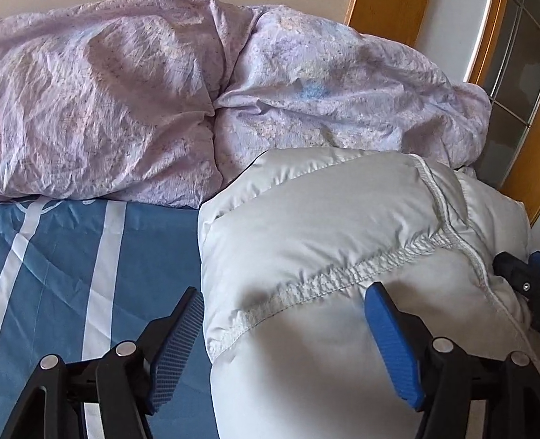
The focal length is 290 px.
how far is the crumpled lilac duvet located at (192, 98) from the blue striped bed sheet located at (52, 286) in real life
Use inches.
11.9
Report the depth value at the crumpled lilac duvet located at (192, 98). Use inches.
14.6
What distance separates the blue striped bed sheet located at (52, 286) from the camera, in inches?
9.3
